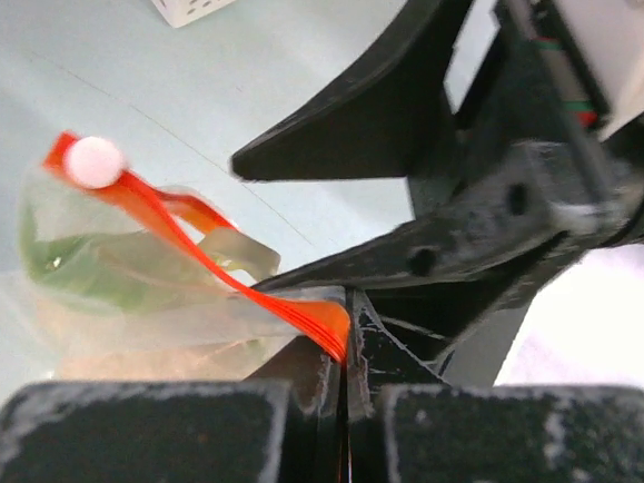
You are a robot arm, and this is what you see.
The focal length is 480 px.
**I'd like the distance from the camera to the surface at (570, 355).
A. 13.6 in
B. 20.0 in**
B

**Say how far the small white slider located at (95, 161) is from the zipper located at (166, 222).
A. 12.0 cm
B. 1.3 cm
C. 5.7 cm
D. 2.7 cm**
D

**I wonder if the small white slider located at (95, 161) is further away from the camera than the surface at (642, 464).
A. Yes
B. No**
A

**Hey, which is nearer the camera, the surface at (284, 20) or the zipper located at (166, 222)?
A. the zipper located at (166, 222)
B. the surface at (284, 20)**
A

